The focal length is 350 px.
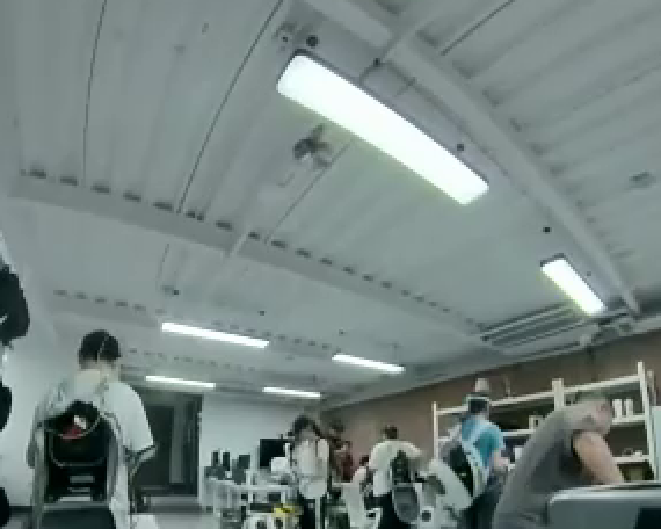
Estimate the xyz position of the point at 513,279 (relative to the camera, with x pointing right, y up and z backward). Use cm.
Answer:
(186.8, -6.9, -337.9)

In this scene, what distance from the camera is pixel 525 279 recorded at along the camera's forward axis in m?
3.366

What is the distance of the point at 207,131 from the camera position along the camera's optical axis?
7.142 ft

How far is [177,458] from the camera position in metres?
5.258

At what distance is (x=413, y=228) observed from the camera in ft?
9.449

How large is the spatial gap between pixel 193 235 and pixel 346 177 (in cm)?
123.8

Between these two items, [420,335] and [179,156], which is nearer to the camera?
[179,156]

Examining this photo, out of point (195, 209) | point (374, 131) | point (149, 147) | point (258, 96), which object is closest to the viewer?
point (374, 131)

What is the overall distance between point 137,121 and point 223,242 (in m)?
1.110

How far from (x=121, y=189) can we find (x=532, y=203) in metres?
2.975

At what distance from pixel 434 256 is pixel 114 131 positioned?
2601mm

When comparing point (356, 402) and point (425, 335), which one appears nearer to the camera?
point (425, 335)

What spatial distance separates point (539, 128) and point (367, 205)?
4.151ft

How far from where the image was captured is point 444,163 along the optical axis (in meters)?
1.802

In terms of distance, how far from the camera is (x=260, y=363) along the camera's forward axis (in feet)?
17.648

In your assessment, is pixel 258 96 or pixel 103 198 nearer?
pixel 258 96

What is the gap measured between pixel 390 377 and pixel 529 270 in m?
2.739

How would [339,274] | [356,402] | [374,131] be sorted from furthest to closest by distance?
[356,402]
[339,274]
[374,131]

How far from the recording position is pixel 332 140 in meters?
2.227

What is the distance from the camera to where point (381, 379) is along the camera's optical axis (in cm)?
516.3

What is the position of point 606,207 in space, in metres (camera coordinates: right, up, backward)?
(2.069, 0.591, -2.333)

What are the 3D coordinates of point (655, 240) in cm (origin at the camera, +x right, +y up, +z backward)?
(285.0, 46.0, -249.5)

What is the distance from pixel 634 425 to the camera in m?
2.626
